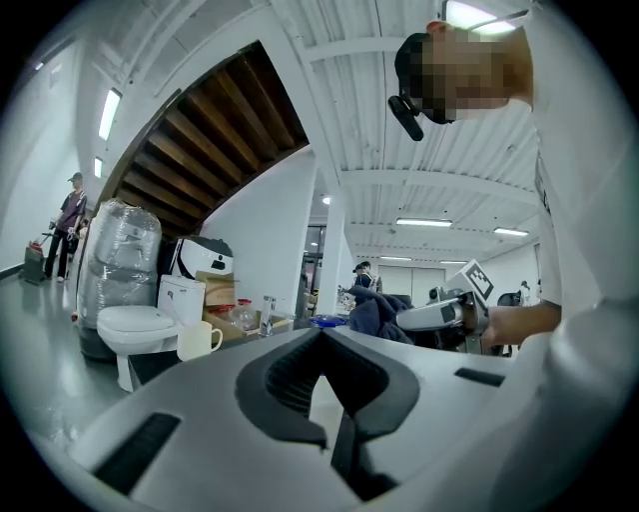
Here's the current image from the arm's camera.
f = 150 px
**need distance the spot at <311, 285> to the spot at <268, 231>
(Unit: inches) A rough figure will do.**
About 186 in.

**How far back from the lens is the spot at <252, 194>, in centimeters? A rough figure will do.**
About 179 cm.

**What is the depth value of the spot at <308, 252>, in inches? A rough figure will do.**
About 236 in.

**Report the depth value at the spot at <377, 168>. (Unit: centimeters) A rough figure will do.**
About 202 cm.

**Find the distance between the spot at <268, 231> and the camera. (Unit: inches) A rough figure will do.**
About 62 in.

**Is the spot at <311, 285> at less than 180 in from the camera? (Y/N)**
N.

